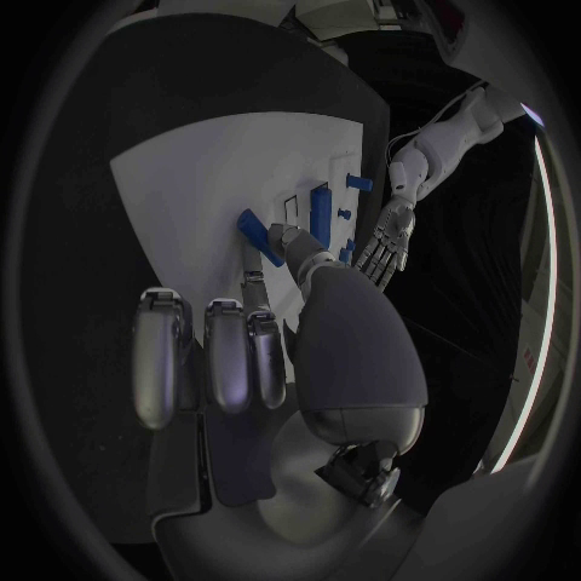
Q1. How far is point 341,207 from me, looking through this camera? Give it in millimeters.
A1. 262 mm.

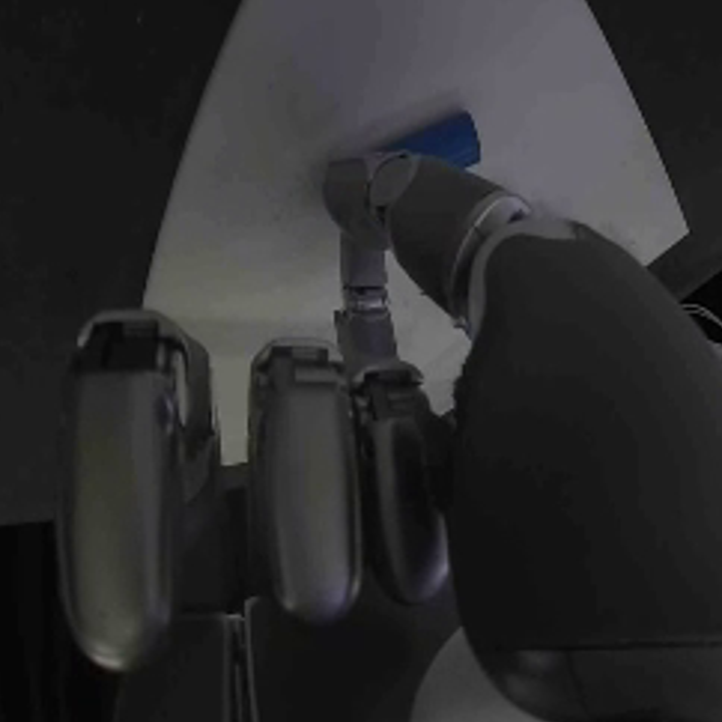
Q2. How far is the peg seen at 437,138 from me, looking through this camera? Give it in millimeters.
A2. 123 mm.

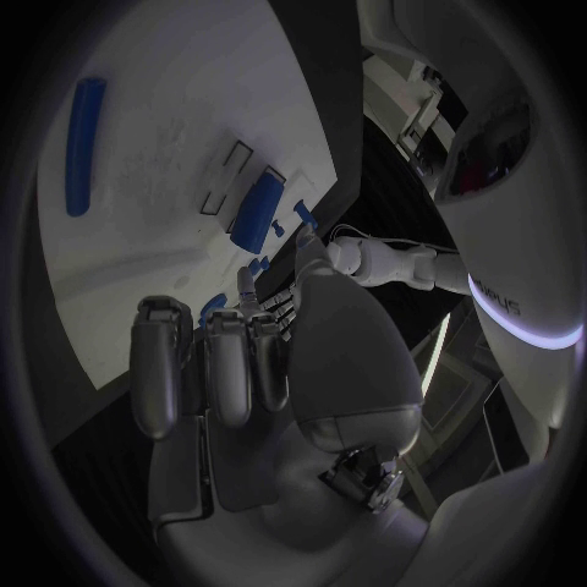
Q3. How far is point 366,230 from me, looking through this camera? Give it in millimeters.
A3. 1168 mm.

